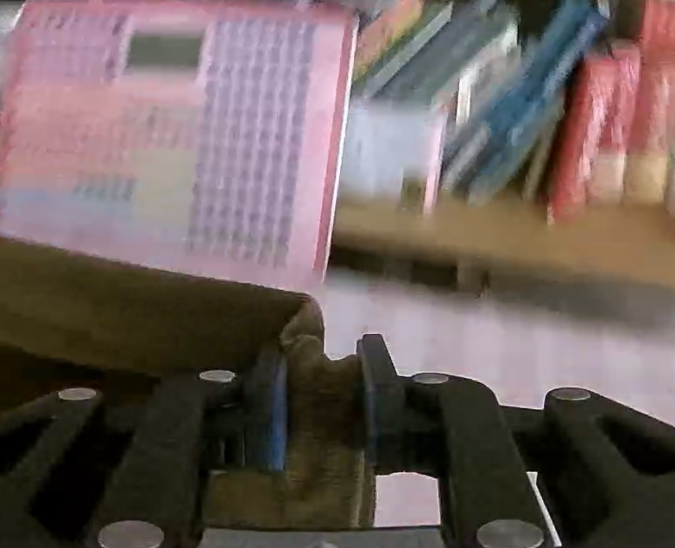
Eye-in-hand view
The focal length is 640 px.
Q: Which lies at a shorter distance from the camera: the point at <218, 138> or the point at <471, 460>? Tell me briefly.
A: The nearer one is the point at <471, 460>.
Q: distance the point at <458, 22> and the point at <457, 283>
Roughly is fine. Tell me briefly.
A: 0.21 m
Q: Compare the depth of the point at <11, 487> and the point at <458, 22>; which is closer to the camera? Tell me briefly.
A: The closer one is the point at <11, 487>.
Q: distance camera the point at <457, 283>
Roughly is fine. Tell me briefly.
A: Depth: 0.53 m.
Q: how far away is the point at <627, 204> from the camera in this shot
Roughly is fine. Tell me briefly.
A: I'd estimate 0.55 m.
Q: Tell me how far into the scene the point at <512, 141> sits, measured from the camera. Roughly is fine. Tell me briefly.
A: 0.51 m.
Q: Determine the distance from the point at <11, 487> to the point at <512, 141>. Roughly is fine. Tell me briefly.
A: About 0.50 m, straight-line.
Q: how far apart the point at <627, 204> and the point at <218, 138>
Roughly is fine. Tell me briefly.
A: About 0.37 m, straight-line.
